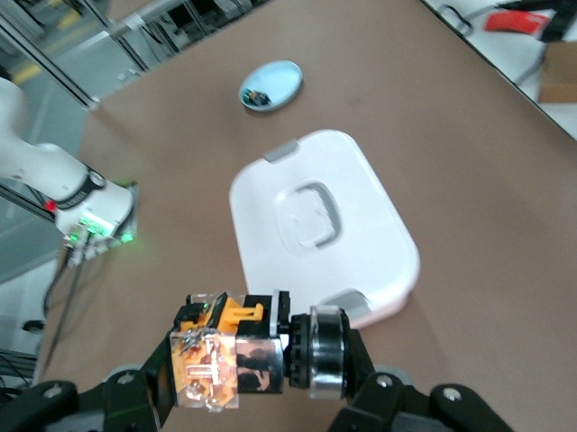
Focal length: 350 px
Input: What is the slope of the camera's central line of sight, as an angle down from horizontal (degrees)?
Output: 52
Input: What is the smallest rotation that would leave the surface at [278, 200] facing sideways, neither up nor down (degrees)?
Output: 88
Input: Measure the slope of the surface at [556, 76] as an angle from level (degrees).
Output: 5
